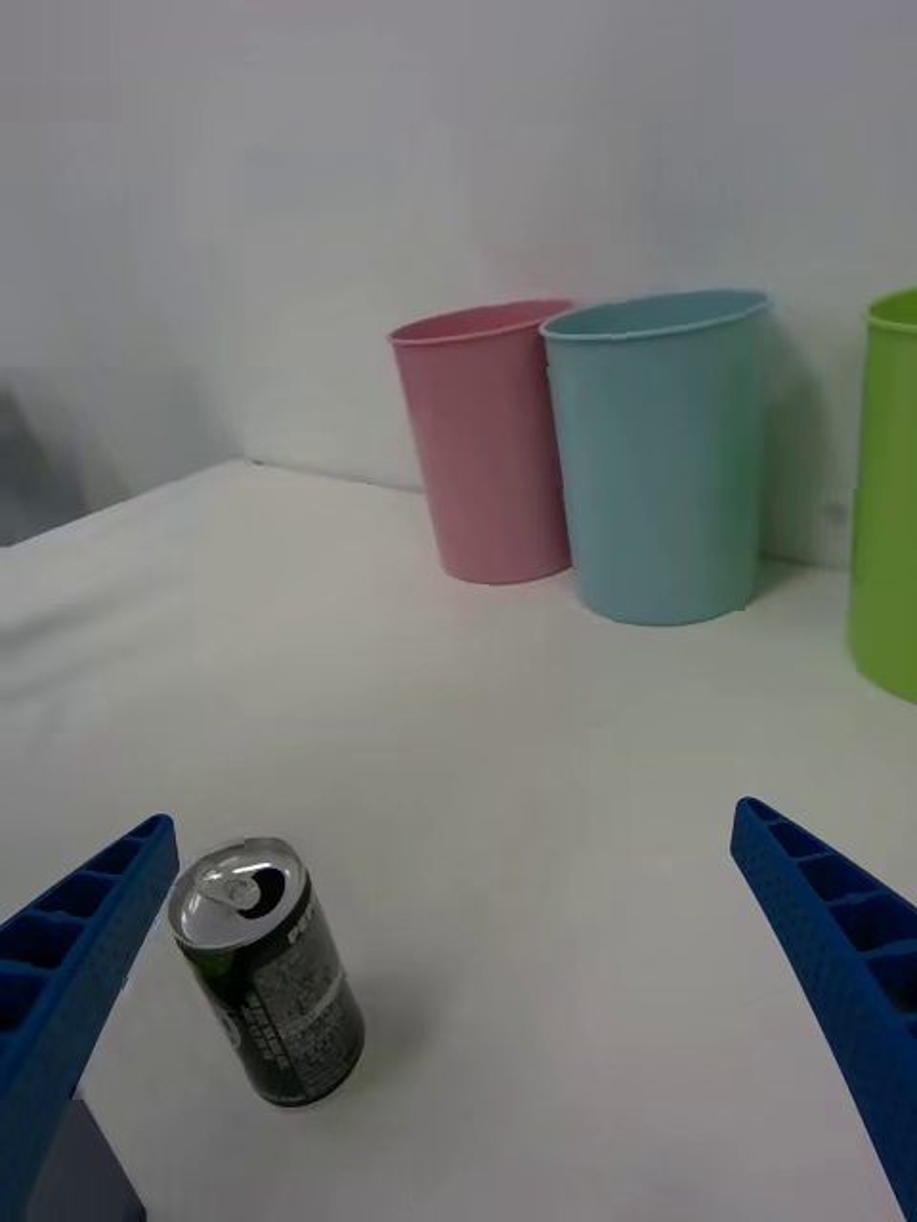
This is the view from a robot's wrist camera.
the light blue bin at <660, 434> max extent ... 263 mm.
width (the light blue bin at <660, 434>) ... 143 mm.
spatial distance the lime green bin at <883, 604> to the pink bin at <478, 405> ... 327 mm.
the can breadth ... 48 mm.
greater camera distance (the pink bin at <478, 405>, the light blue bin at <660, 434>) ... The pink bin.
